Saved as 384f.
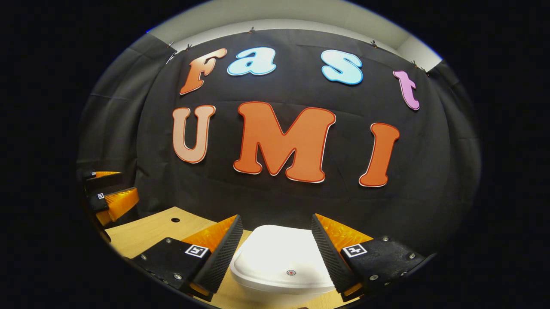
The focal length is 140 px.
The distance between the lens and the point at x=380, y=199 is 0.48 m.
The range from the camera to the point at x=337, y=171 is 0.49 m.
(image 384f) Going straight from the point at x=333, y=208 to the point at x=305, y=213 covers 0.12 m.
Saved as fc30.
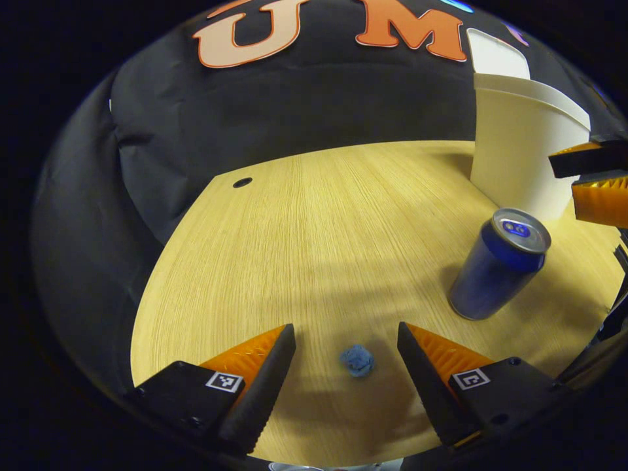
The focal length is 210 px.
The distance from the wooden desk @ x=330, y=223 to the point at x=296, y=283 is 0.11 m.
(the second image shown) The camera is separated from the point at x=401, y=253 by 0.22 m.
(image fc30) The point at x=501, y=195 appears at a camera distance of 0.23 m.
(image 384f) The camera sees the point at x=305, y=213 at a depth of 0.54 m.
